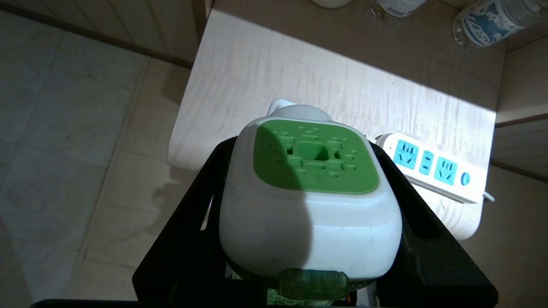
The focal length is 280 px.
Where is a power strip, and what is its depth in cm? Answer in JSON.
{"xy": [436, 170], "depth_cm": 37.9}
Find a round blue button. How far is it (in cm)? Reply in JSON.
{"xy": [465, 179], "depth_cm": 38.7}
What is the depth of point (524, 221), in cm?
131.9
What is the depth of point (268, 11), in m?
0.385
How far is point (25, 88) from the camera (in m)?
1.027
